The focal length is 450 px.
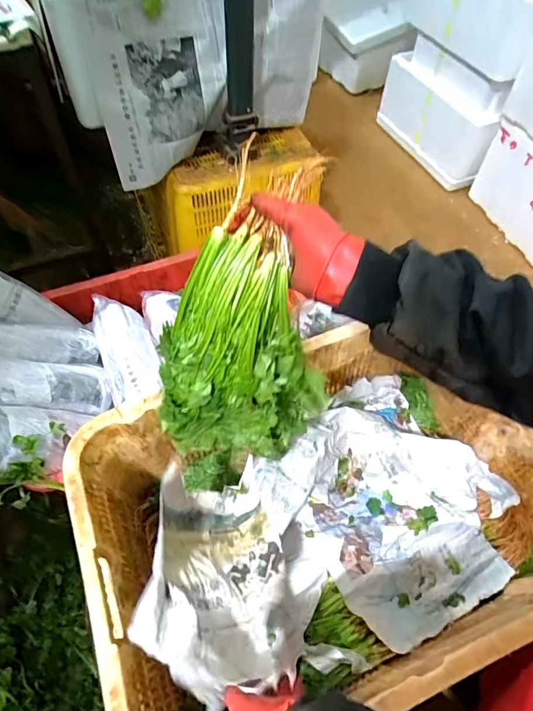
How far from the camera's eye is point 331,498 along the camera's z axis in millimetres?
783

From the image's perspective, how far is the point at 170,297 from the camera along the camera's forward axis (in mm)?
1033

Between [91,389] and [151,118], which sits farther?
[151,118]

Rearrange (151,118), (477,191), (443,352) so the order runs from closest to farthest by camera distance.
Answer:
(443,352)
(151,118)
(477,191)

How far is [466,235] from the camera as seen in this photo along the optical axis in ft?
5.853

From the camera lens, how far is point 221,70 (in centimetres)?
100.6

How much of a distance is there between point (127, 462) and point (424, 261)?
59.9 cm

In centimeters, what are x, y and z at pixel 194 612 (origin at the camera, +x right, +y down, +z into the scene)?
(-8.7, 31.2, 55.0)

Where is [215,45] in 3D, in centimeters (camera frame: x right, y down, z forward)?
(-11.2, -67.9, 99.4)

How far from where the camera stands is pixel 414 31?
1.899 meters

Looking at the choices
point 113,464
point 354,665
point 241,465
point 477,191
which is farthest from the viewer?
point 477,191

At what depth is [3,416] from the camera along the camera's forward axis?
73.4cm

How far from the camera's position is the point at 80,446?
644 mm

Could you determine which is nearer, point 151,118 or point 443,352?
point 443,352

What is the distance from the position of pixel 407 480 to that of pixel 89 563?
53.3 centimetres

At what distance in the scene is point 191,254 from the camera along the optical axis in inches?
44.37

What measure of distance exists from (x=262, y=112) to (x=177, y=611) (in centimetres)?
115.4

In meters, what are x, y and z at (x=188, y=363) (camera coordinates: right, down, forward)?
(-0.077, 0.008, 0.447)

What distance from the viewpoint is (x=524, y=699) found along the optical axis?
0.543 meters

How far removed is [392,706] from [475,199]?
173.6cm

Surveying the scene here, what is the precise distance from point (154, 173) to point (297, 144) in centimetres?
38.0

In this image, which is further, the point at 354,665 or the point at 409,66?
the point at 409,66

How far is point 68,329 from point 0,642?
0.583 meters
